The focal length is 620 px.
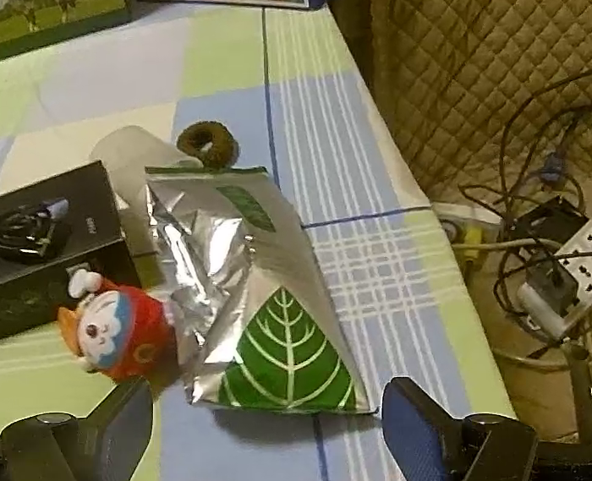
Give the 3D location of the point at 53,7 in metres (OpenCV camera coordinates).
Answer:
(-0.254, -0.248, 0.602)

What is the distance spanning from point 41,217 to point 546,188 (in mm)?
715

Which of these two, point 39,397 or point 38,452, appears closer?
point 38,452

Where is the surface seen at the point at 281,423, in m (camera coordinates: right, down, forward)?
(-0.007, 0.088, 0.295)

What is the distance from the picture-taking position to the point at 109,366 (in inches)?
11.66

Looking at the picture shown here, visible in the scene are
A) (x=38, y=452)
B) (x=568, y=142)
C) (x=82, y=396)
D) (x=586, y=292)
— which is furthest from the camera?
(x=568, y=142)

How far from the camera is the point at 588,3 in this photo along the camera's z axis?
0.72m

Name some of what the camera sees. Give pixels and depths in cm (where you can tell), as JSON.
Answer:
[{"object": "black box", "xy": [28, 259], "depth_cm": 33.3}, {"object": "green leaf", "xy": [287, 356], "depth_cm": 28.7}, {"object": "brown ring", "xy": [206, 145]}, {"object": "Doraemon toy", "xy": [115, 317], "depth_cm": 29.4}]

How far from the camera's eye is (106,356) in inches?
11.54

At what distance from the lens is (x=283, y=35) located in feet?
1.88

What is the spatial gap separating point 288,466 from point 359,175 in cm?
21.1

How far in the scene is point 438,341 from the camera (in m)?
0.32

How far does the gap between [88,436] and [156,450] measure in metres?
0.21

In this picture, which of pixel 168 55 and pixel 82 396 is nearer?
pixel 82 396

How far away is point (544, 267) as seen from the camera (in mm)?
646

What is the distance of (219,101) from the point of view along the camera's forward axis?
0.51 metres

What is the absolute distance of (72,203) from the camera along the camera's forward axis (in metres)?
0.36

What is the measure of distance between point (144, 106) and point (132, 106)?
0.01m
